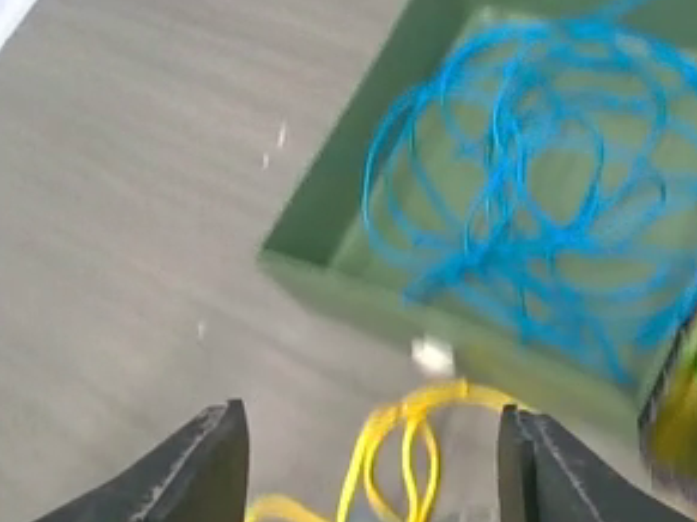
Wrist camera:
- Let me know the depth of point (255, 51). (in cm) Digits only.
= 56.3
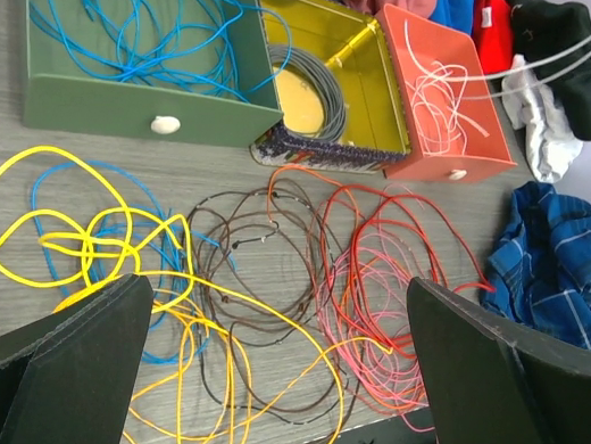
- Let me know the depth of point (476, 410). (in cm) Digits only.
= 9.8
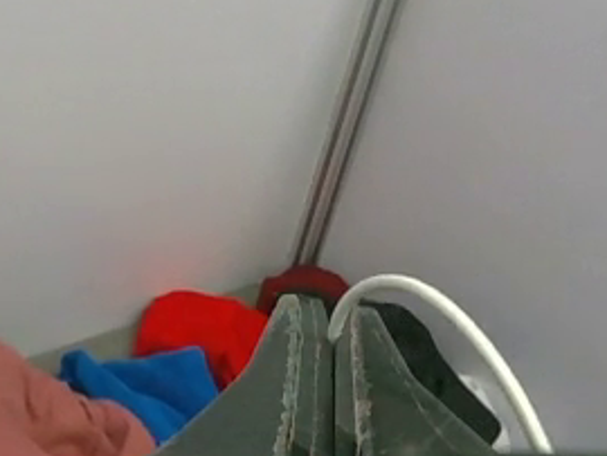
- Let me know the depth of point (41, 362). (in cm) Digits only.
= 94.8
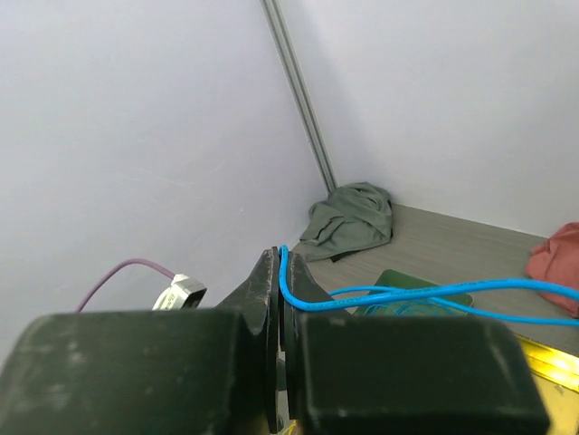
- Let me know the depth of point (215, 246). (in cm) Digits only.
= 89.6
